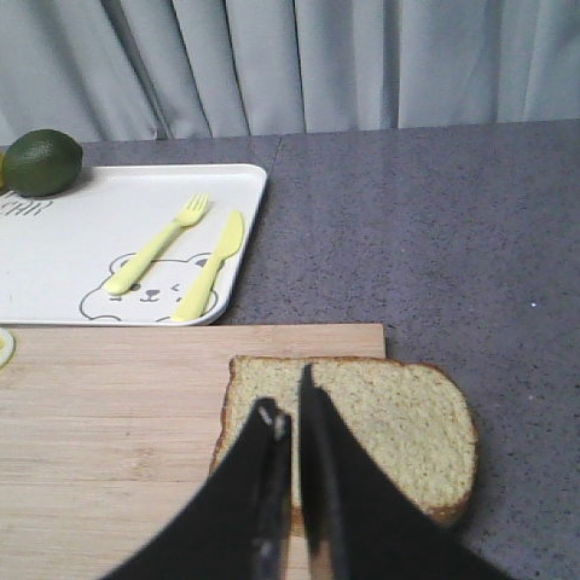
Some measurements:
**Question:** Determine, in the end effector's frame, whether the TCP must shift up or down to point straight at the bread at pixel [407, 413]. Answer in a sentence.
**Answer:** For pointing at the bread at pixel [407, 413], the required vertical shift in the gripper frame is down.

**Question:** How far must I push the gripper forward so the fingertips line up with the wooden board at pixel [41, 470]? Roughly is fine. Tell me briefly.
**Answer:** 0.19 meters in the pointing direction.

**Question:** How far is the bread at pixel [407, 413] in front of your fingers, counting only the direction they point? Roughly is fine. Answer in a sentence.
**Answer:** That'd be 0.19 meters.

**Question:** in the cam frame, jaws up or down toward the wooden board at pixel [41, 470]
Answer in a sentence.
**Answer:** It has to go down to point at the wooden board at pixel [41, 470].

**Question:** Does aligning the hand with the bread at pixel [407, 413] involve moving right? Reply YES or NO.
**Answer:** YES

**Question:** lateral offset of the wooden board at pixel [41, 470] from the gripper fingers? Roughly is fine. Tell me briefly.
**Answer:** Roughly 0.14 meters to the left.

